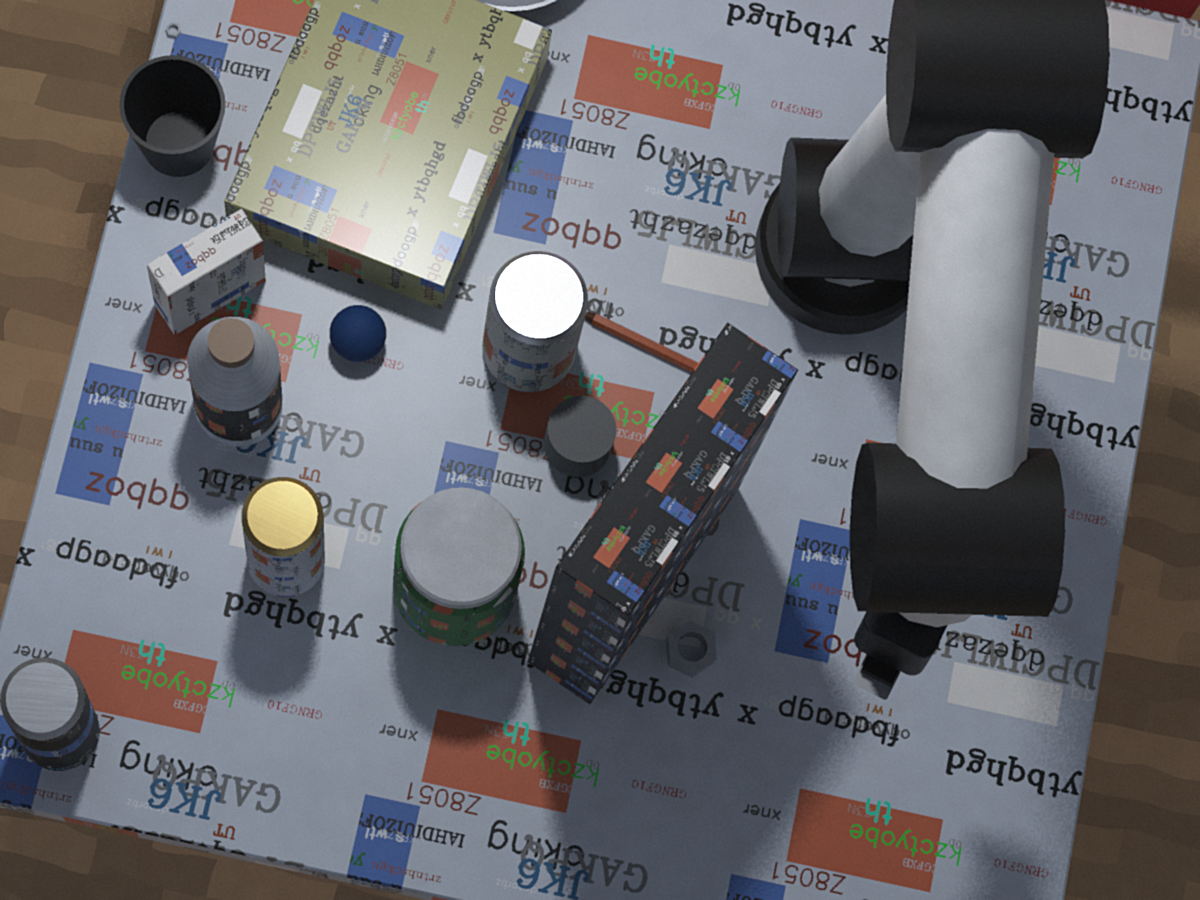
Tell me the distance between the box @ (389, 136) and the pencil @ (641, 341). 0.7 ft
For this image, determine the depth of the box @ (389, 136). 7.1 ft
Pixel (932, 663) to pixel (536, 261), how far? 1.3 ft
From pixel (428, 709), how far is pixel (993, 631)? 1.3 ft
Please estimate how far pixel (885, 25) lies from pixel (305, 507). 1.9 ft
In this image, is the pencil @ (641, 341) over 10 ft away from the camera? no
